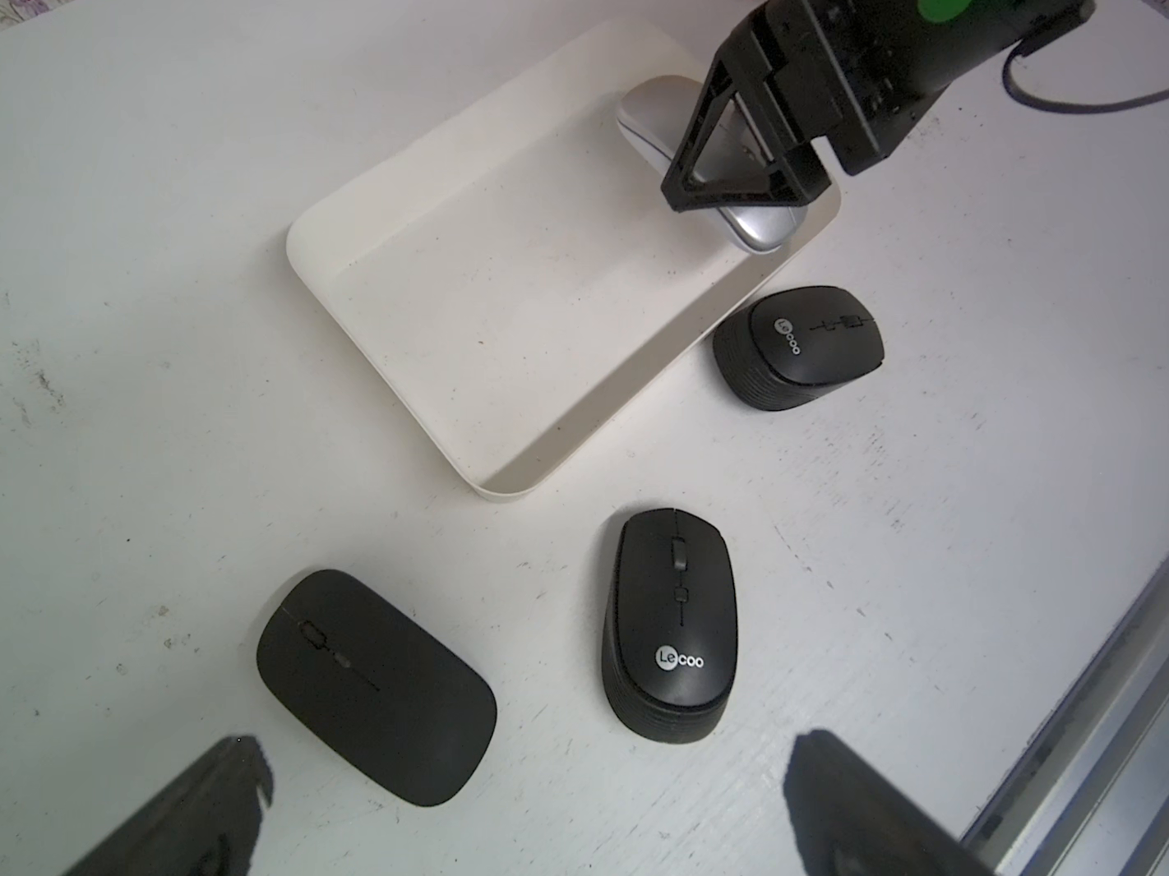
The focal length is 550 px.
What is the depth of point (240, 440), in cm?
29.2
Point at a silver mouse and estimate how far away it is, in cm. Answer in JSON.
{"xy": [728, 146], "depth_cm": 24.6}
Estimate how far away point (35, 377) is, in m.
0.299
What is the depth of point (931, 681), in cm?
27.2
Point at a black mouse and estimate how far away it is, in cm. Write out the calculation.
Position in the image: (371, 684)
Opposite edges: (276, 609), (476, 766)
Apparent size = √((476 - 276)² + (766 - 609)²) = 254 px
Actual size ≈ 11.0 cm
Depth = focal length · actual size / apparent size = 550 · 11.0 / 254 = 23.8 cm
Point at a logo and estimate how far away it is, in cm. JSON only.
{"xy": [667, 660], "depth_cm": 23.8}
